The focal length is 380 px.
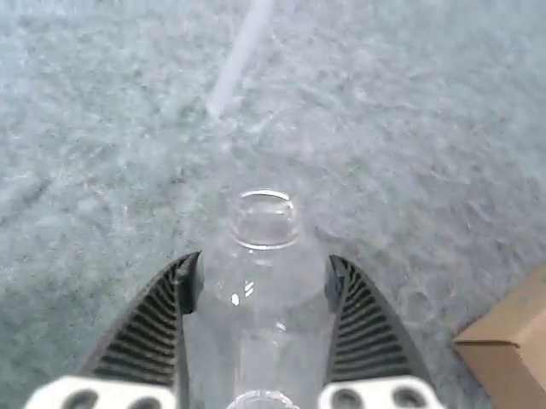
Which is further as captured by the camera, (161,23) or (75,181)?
(161,23)

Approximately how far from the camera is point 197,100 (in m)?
0.247

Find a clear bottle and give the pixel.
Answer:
(260, 290)

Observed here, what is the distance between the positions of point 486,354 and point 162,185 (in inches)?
8.02

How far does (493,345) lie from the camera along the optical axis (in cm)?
20.3

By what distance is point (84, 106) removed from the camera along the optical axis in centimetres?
23.7

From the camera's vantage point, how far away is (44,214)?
21.3cm

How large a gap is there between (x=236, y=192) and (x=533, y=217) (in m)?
0.220

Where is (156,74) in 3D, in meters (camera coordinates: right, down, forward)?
(-0.080, -0.085, 0.250)

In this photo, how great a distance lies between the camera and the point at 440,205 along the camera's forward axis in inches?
10.62

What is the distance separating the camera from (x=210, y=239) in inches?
8.23

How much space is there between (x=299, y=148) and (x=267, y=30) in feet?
0.331

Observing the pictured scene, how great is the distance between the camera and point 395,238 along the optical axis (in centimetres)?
25.2

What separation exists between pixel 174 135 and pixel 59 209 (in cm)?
7.6

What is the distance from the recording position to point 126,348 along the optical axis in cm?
8.6

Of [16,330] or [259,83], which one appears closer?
[16,330]

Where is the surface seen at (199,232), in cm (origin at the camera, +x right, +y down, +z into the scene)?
(-4.6, 1.5, 21.6)

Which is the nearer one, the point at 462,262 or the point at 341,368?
the point at 341,368
